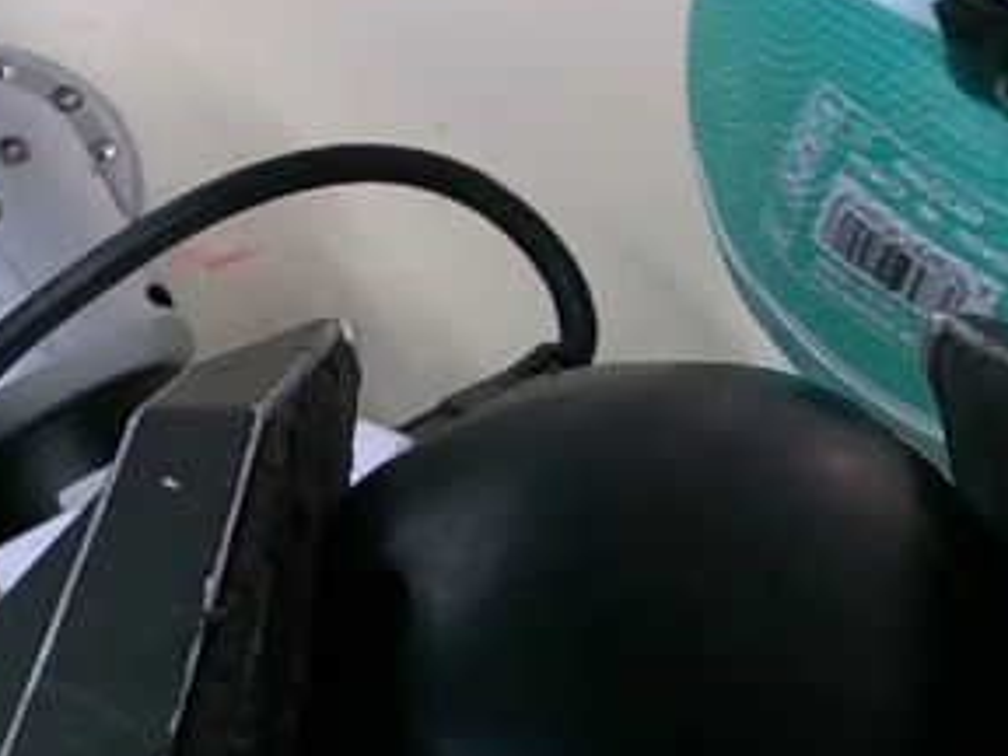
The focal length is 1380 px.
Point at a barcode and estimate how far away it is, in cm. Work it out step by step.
Pixel: (862, 236)
Edge pixels: (824, 211), (963, 304)
Size in pixels = sqrt((963 - 824)**2 + (304 - 211)**2) = 167 px
True size ~ 2.8 cm
Depth = focal length * true size / size in pixels = 1380 * 2.8 / 167 = 23.1 cm
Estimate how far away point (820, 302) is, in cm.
24.6
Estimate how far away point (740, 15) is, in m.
0.246
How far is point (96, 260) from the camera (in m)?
0.204
